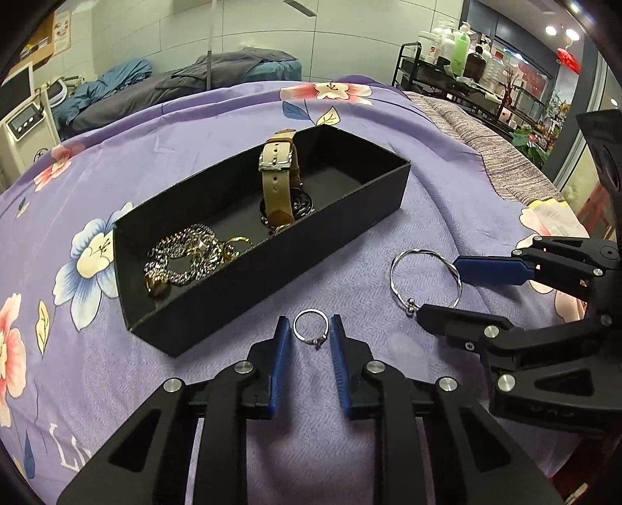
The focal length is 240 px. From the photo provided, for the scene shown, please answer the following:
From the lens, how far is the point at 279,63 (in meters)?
0.710

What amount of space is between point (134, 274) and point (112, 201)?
15.7cm

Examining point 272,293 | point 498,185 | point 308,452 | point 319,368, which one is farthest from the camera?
point 498,185

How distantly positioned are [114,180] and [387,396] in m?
0.357

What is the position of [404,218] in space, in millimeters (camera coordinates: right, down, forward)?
(72, -33, 170)

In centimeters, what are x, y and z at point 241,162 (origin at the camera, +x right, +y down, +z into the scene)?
(-5.2, -7.5, 16.2)

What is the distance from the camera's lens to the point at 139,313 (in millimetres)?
98

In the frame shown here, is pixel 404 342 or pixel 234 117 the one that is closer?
pixel 404 342

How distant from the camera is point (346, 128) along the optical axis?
0.856 feet

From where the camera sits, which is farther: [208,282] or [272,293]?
[272,293]

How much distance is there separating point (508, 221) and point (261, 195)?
23.3 cm

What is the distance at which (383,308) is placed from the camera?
0.129 metres

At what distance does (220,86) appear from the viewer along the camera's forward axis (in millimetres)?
600

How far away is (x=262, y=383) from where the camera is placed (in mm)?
74

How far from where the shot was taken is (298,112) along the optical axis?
0.959ft

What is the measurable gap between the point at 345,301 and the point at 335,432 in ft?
0.235

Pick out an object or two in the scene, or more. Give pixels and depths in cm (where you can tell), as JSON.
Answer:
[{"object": "black box", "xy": [271, 272], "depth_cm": 12.1}, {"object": "bedspread", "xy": [427, 202], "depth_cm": 17.9}, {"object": "small ring", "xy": [311, 328]}]

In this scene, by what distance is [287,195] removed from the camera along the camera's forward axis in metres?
0.139
